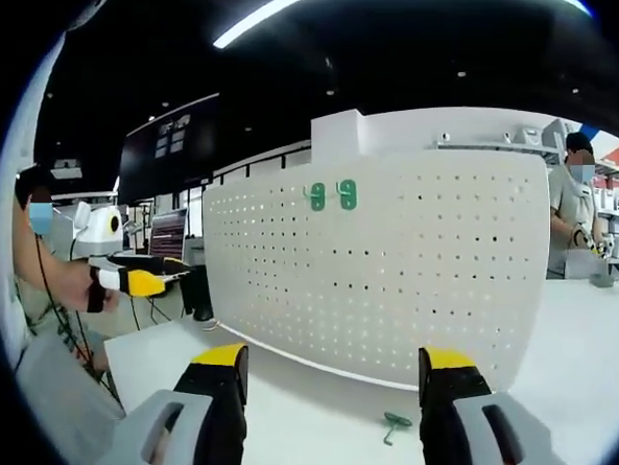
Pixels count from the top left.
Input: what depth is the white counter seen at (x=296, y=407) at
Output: About 26.3cm from the camera.
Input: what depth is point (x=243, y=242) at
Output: About 45.6cm from the camera.
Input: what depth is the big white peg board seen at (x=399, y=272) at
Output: About 28.3cm from the camera.
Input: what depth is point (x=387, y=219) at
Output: About 28.8cm from the camera.
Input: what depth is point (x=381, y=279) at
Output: About 29.7cm from the camera.
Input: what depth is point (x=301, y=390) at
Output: About 30.5cm from the camera.
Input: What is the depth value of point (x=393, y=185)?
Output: The depth is 28.1cm.
